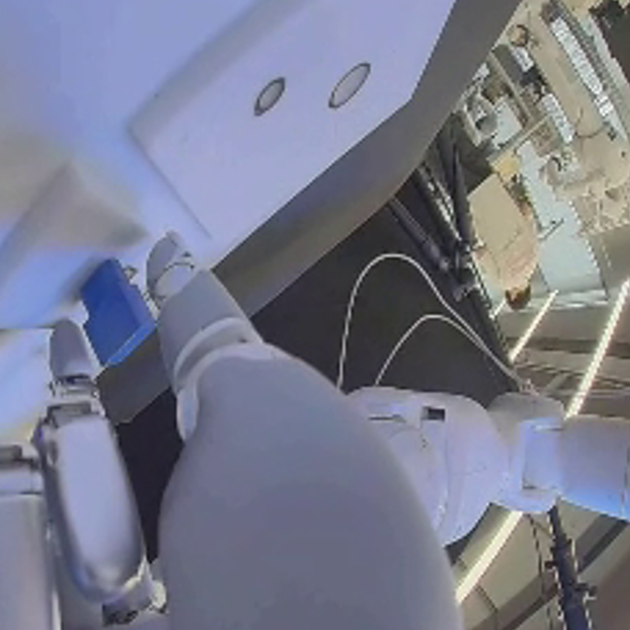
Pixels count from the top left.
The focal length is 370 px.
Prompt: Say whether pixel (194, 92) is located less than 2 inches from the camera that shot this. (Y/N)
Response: N

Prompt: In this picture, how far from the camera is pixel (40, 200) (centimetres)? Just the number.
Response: 7.8

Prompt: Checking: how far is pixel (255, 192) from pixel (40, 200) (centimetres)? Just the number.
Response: 11.5

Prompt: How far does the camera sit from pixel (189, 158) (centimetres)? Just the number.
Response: 11.2

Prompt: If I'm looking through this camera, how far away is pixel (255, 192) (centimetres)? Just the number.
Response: 18.3

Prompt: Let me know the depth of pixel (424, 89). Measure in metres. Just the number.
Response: 0.277

